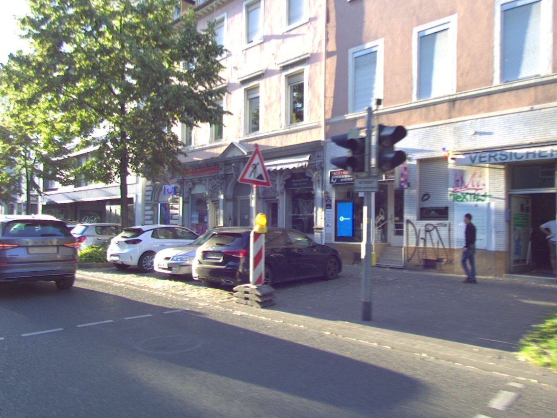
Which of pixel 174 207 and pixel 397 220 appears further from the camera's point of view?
pixel 174 207

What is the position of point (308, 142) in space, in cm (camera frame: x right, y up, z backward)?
(115, 243, -1515)

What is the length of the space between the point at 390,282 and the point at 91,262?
22.8ft

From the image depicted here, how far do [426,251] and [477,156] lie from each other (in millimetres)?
3063

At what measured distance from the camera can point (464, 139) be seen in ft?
37.7

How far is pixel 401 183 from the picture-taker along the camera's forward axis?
46.2ft

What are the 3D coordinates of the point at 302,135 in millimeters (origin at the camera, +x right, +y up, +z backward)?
(957, 2798, -15844)

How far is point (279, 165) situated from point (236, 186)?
3520 mm

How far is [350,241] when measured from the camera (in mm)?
14187

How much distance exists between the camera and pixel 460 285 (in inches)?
381

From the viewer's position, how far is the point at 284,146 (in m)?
16.1

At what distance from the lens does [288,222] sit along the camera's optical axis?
1703cm

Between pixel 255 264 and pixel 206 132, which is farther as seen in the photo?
pixel 206 132

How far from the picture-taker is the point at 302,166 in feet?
51.7

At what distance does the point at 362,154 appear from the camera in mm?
13906

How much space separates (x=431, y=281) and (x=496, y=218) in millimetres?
2629

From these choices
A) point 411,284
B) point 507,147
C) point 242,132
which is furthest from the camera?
point 242,132

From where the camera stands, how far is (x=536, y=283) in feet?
32.1

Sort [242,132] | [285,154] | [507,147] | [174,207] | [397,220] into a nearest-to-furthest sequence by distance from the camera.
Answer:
[507,147] < [397,220] < [285,154] < [242,132] < [174,207]

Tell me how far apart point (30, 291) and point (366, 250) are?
9724 mm

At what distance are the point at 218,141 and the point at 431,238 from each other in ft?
38.3

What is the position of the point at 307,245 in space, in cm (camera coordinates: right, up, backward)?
(73, -88, -996)

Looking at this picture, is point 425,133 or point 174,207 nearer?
point 425,133
